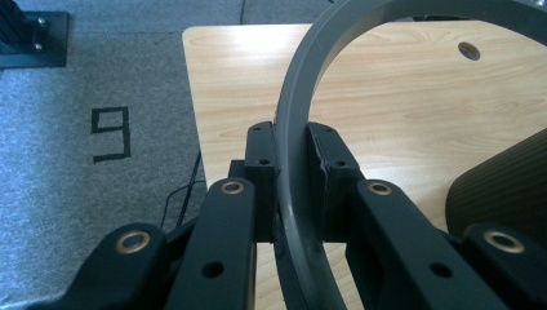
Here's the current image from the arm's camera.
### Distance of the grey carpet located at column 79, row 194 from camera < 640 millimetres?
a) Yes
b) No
b

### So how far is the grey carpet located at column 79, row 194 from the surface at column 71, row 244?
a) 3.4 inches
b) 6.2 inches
b

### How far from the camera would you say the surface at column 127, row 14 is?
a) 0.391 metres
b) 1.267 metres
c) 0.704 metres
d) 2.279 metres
b

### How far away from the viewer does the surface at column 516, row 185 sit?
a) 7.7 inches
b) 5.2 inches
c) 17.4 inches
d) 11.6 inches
d

